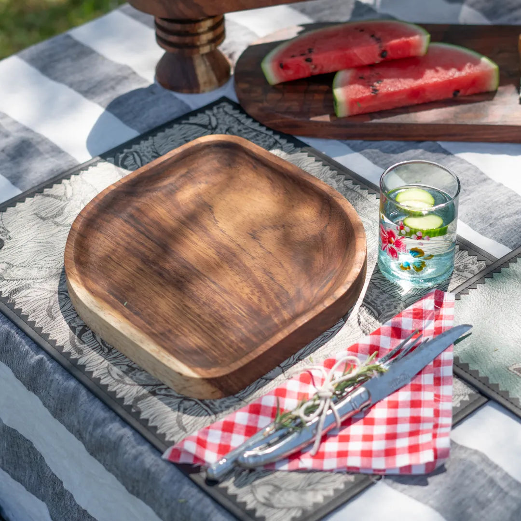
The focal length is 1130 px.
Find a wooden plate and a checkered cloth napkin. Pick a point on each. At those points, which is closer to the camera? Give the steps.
Wooden plate: pixel (215, 265), depth ≈ 98.4 cm
Checkered cloth napkin: pixel (361, 435), depth ≈ 85.0 cm
Comparison: 85.0 < 98.4
Closer to the camera: checkered cloth napkin
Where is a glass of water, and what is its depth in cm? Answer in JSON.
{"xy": [418, 223], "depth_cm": 93.0}
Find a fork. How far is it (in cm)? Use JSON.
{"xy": [286, 432], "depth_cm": 83.1}
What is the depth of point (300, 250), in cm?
99.3
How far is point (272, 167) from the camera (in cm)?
107.4
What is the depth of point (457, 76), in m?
1.149
